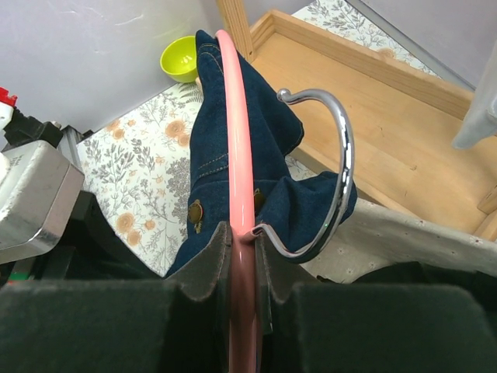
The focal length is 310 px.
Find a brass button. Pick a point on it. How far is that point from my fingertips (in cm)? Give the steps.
Where the fingertips would meet: pixel (245, 229), depth ~ 14.9 cm
Brass button: pixel (196, 210), depth ~ 23.4 cm
Ahead = object depth - fingertip depth = 23.4 - 14.9 = 8.5 cm
Right of the fingertips ~ -3.9 cm
Down from the fingertips ~ -0.4 cm
Total distance = sqrt(ahead**2 + right**2 + down**2) = sqrt(8.5**2 + (-3.9)**2 + (-0.4)**2) = 9.4 cm
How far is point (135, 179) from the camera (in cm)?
63.0
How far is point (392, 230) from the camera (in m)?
0.33
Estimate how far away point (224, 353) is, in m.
0.07
